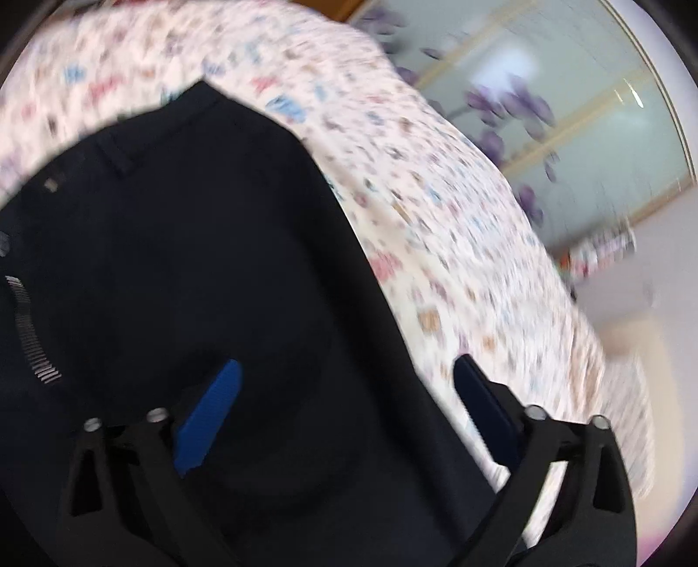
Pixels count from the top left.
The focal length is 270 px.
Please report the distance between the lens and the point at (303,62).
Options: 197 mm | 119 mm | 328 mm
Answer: 328 mm
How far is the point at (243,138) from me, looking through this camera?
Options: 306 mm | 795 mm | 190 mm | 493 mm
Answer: 190 mm
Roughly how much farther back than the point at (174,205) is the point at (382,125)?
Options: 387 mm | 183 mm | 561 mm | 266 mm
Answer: 266 mm
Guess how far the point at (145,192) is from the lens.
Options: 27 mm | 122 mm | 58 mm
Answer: 122 mm
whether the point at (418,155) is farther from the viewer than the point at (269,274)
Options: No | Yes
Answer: Yes
